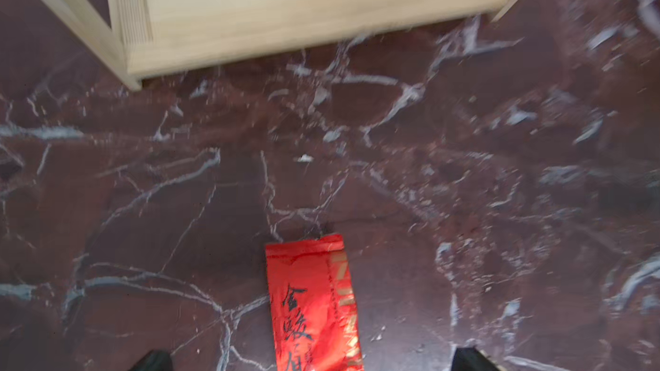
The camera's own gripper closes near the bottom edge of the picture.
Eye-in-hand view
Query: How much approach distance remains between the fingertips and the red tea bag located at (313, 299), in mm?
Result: 92 mm.
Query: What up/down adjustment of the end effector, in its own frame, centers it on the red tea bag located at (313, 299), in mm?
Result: Down: 70 mm.
